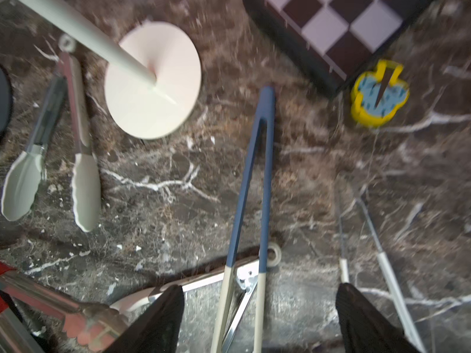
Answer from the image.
If the yellow toy had to be moved to sit on the centre marker, should it go left or right?
Answer: left
Sliding the yellow toy straight sideways out of the frame, which way is the longer trip, left or right?
Answer: left
